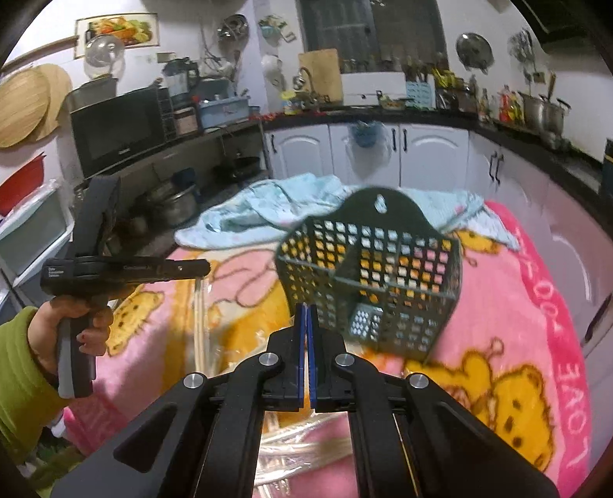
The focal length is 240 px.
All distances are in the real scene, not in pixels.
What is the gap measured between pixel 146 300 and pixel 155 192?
2.482 feet

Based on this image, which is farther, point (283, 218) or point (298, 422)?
point (283, 218)

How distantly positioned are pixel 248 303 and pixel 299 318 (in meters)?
0.25

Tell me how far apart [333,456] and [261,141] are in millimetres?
1605

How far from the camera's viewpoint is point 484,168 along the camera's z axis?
0.83 m

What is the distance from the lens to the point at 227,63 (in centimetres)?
115.7

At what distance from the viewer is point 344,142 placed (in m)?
1.30

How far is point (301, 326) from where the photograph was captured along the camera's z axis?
0.341ft

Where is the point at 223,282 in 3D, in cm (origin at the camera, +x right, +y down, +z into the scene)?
(-14.2, 5.8, 39.3)

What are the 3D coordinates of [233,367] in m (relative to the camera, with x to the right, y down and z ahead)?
(-0.087, 0.141, 0.251)

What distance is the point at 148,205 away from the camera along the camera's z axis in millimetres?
915

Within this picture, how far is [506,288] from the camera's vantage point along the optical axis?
0.899ft

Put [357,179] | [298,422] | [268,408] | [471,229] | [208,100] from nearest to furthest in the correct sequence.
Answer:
[268,408], [298,422], [471,229], [208,100], [357,179]

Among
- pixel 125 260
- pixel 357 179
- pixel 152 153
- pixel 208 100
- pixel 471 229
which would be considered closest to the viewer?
pixel 125 260

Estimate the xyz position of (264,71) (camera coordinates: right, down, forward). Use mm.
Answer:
(-312, -1334, 1409)

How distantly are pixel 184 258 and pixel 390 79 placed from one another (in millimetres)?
1820

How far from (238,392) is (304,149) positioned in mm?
1506

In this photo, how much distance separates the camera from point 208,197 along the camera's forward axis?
122.5 cm

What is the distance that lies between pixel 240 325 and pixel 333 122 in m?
1.28

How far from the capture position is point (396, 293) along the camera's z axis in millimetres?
189

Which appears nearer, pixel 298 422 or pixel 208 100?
pixel 298 422

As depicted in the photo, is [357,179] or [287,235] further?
[357,179]

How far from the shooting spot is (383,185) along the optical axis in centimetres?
137.3
